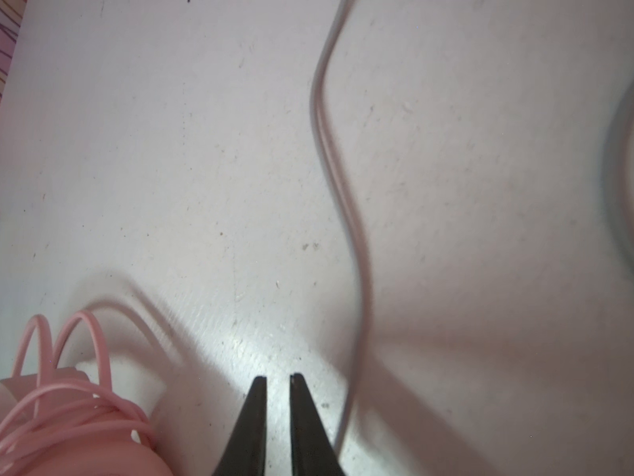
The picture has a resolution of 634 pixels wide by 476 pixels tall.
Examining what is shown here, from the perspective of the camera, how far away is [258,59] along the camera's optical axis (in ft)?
0.487

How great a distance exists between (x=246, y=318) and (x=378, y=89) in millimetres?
117

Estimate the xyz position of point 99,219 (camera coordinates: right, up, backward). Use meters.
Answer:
(-0.186, 0.015, -0.204)

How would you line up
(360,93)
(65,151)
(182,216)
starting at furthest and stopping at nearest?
(65,151) → (182,216) → (360,93)

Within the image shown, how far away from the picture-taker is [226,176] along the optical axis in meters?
0.149

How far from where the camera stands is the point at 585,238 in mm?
89

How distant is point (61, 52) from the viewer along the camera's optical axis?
0.279m

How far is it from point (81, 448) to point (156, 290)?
81 mm

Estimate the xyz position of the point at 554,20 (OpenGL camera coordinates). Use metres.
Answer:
(0.075, 0.065, -0.098)

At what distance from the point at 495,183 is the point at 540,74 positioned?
0.034 metres

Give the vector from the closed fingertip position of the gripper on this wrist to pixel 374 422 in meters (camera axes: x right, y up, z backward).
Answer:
(0.036, -0.015, -0.012)

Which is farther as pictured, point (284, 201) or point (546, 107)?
point (284, 201)

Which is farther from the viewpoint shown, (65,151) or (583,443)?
(65,151)

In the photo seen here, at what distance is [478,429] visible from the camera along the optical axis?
0.094 meters

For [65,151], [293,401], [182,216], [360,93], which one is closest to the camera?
[293,401]

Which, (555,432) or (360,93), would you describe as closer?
(555,432)

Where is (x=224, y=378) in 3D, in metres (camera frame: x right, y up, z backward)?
(-0.049, -0.069, -0.135)

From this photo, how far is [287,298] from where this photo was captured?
4.94 inches

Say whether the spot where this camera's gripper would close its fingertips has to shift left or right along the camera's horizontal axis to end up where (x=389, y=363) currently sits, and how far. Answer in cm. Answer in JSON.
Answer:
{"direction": "right", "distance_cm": 4.2}

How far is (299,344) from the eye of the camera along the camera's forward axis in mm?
121

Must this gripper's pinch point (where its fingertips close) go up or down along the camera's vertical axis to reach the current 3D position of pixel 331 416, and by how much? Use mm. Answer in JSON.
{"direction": "down", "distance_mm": 19}

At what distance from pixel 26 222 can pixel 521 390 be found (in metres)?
0.457

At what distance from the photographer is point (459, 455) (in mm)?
95

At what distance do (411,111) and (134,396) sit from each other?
0.728 feet

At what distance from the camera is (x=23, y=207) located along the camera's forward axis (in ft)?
0.932

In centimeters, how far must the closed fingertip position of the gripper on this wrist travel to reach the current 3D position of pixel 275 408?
3.8

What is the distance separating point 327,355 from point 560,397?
0.232 feet
